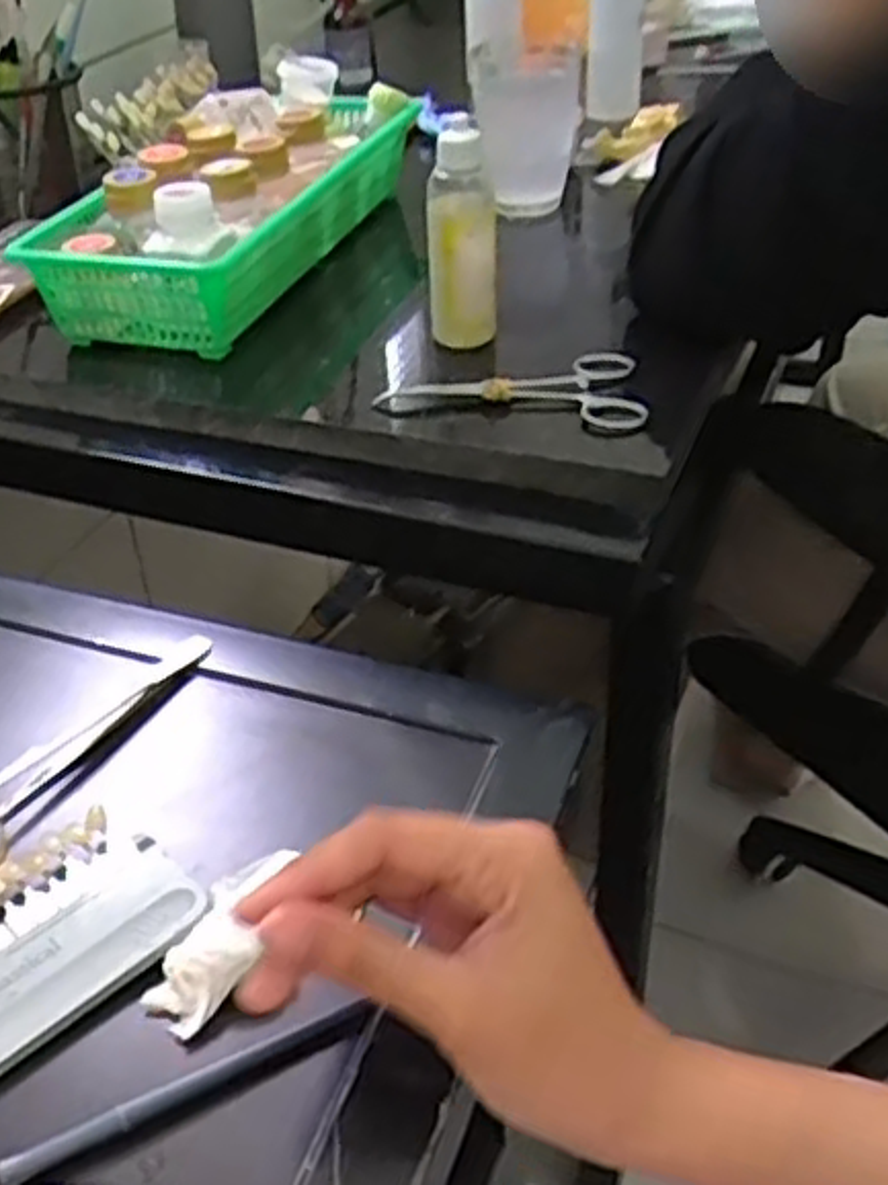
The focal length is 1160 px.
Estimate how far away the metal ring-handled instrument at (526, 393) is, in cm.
53.9
